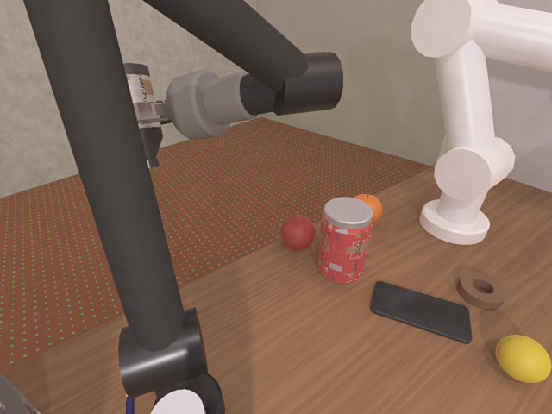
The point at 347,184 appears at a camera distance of 247.9 cm.
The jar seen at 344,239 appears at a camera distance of 47.9 cm.
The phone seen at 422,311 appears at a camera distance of 47.8 cm.
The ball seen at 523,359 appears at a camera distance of 37.2 cm.
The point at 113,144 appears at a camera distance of 20.4 cm.
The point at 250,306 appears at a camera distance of 50.1 cm.
